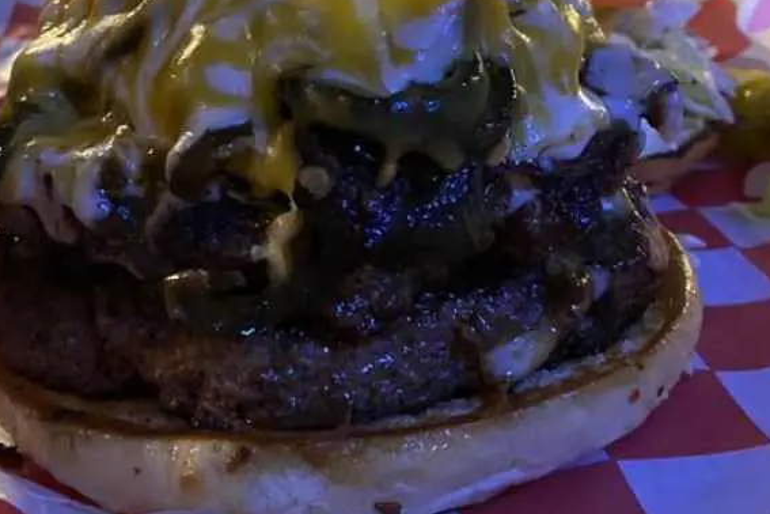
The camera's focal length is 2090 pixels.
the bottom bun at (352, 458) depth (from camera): 32.0 cm
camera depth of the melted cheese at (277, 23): 32.9 cm
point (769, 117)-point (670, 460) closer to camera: Point (670, 460)
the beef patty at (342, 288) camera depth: 32.7 cm
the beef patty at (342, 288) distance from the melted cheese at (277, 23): 4.3 cm
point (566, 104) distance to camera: 34.3 cm
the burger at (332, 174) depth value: 32.5 cm
